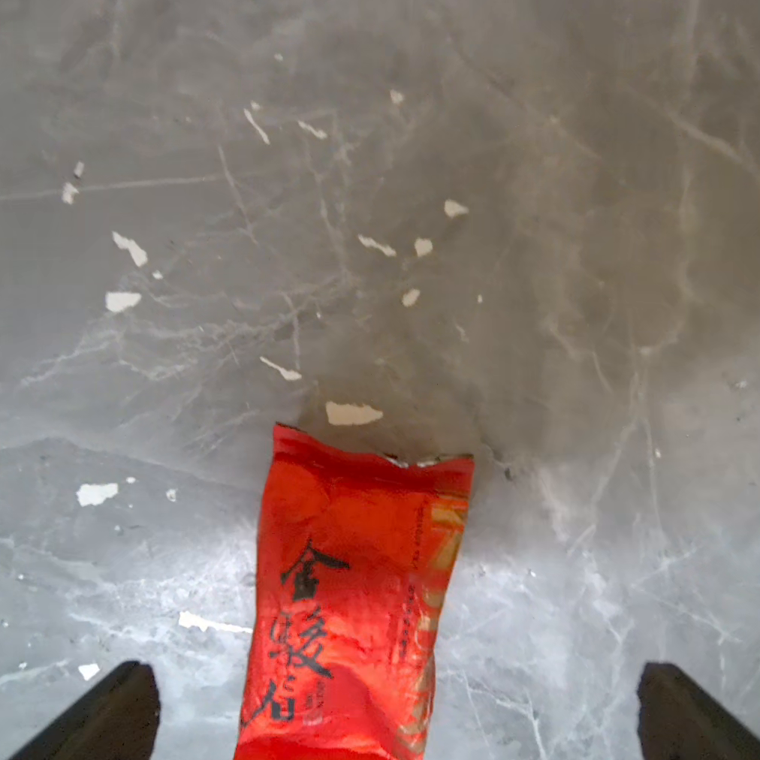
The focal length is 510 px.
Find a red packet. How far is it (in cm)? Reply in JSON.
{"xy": [360, 525], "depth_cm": 13.4}
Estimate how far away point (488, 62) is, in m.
0.139
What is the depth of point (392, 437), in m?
0.153
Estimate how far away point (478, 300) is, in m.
0.148
